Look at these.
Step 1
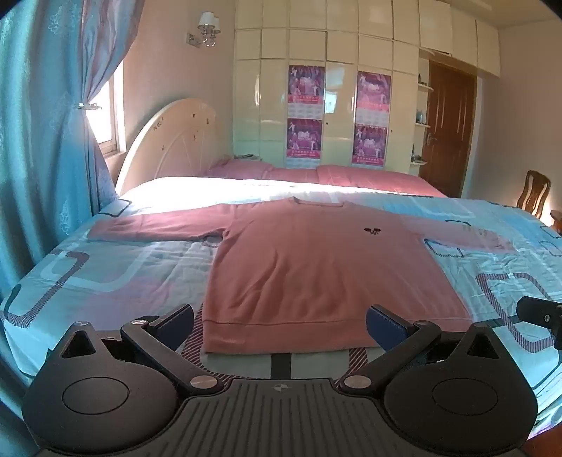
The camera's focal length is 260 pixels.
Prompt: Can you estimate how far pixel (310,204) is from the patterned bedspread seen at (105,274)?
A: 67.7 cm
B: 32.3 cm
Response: A: 67.7 cm

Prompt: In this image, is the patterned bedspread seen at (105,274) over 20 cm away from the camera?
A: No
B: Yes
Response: B: Yes

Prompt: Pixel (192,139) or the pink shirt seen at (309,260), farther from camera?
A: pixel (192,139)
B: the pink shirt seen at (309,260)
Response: A: pixel (192,139)

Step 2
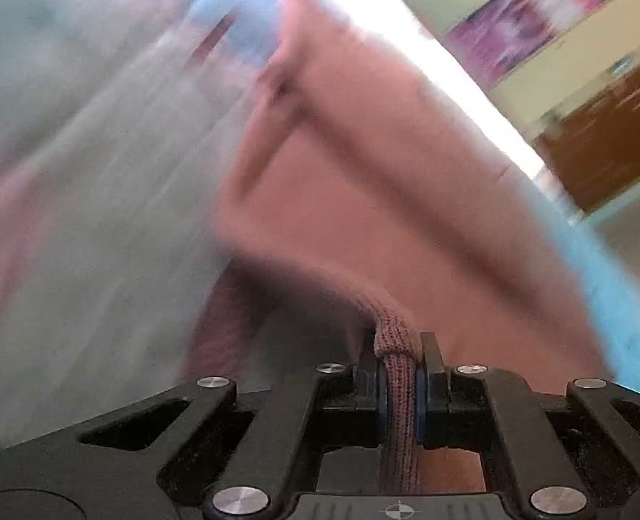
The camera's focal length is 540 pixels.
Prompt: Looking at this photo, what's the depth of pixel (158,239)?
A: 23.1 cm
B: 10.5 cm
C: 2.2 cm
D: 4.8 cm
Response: A: 23.1 cm

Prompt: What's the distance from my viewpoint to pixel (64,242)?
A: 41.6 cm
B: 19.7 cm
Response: B: 19.7 cm

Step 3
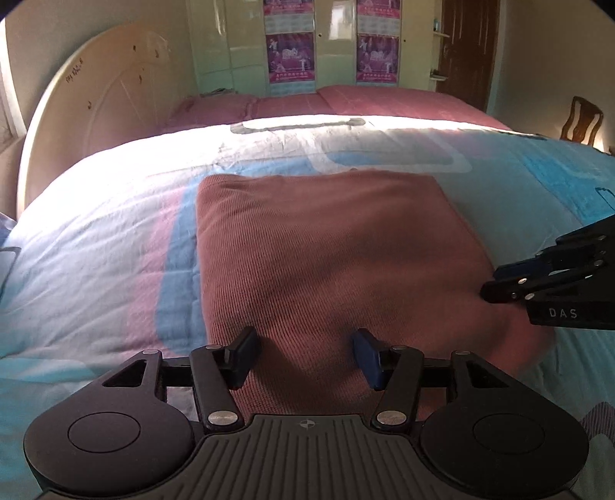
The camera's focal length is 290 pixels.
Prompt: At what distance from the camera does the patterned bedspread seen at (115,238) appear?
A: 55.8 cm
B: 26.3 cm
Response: B: 26.3 cm

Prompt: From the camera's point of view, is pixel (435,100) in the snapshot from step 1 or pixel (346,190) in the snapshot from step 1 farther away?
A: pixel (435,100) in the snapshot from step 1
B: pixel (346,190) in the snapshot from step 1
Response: A: pixel (435,100) in the snapshot from step 1

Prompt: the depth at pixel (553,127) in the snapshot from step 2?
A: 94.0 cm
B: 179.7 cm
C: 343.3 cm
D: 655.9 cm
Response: C: 343.3 cm

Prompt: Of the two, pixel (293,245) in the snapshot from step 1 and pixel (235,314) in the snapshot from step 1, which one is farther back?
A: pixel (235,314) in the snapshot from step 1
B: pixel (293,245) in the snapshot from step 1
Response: B: pixel (293,245) in the snapshot from step 1

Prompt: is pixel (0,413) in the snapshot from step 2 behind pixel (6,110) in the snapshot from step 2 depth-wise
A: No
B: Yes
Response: A: No

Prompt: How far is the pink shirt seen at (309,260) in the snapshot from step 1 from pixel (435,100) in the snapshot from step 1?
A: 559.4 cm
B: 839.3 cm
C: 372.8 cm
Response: C: 372.8 cm

